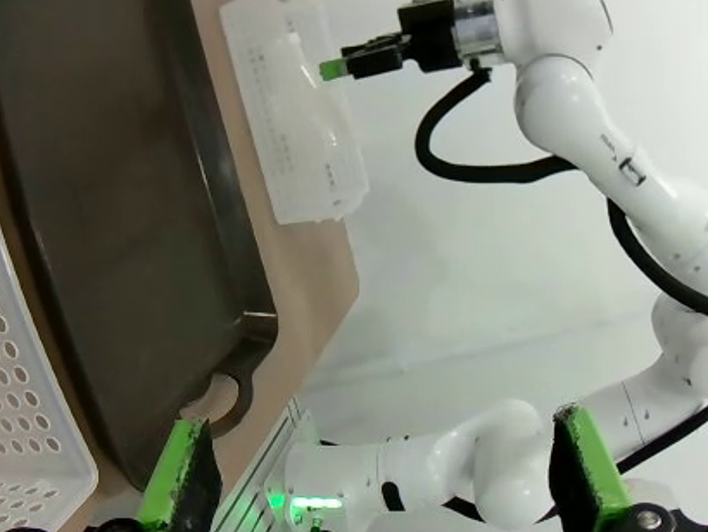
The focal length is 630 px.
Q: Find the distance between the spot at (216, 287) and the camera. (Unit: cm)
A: 56.0 centimetres
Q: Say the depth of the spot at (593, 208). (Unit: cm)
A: 170.7 centimetres
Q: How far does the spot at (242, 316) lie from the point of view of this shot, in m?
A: 0.598 metres
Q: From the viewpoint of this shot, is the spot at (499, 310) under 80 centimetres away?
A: no
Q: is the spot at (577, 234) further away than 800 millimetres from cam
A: yes
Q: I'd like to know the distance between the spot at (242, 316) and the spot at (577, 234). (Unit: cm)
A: 137.8 centimetres
